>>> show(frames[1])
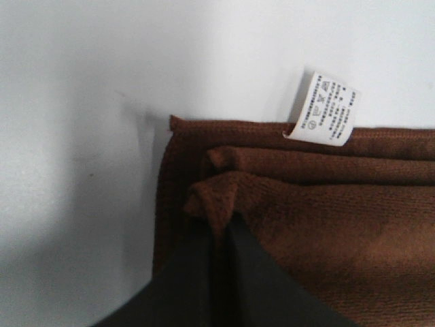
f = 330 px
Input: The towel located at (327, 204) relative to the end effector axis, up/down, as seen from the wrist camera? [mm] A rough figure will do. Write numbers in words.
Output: seven millimetres up
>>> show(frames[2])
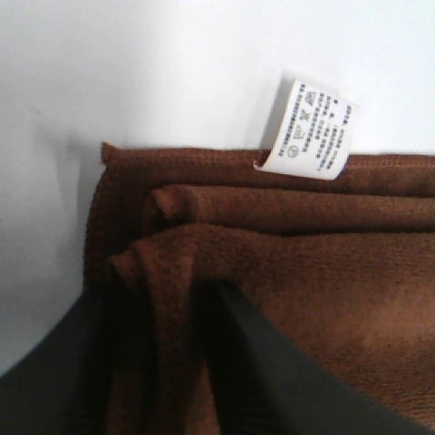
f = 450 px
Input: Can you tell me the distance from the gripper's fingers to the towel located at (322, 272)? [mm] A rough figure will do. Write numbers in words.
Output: forty-seven millimetres
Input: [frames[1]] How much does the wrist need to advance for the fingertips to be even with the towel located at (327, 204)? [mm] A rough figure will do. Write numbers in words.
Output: eleven millimetres
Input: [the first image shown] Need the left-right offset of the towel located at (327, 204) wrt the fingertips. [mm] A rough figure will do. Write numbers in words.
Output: forty-three millimetres right
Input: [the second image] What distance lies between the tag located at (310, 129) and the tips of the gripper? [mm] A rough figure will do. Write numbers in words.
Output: seventy-one millimetres
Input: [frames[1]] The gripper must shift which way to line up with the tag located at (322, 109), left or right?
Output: right
